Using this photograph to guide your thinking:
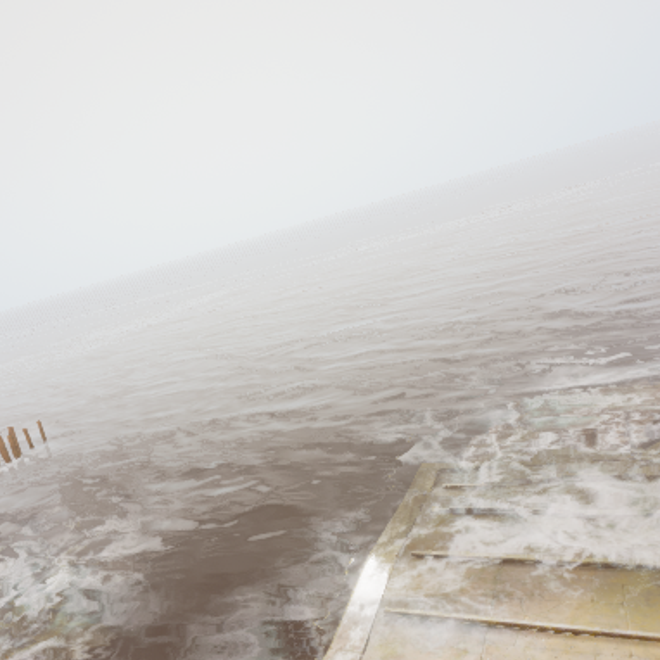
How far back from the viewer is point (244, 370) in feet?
110

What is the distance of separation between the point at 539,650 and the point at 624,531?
3.44m

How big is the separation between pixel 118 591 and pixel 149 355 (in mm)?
38538

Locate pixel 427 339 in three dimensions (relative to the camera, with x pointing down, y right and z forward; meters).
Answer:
(0.72, 4.97, 29.70)

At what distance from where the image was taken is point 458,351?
2619 centimetres

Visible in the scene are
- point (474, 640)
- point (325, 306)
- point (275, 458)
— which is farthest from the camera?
point (325, 306)

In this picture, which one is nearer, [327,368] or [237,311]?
[327,368]

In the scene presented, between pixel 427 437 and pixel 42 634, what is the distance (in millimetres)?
12086

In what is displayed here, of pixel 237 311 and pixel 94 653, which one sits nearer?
pixel 94 653

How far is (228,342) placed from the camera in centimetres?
4423

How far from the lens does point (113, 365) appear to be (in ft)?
159

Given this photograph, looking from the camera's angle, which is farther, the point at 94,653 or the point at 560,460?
the point at 560,460

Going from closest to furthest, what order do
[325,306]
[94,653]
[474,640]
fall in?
1. [474,640]
2. [94,653]
3. [325,306]

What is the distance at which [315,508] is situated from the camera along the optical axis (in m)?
14.8

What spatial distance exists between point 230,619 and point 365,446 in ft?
27.3

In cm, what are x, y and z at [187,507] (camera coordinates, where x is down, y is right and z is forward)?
(571, -459, 1673)

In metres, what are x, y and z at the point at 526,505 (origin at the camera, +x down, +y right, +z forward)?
(3.69, 4.03, 11.42)

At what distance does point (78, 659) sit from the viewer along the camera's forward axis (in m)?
9.76

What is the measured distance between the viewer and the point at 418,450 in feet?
55.7

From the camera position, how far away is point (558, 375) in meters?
20.3

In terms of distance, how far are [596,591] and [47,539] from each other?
52.7 feet

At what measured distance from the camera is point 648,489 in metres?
11.1

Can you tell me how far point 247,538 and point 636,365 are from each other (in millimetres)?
14213
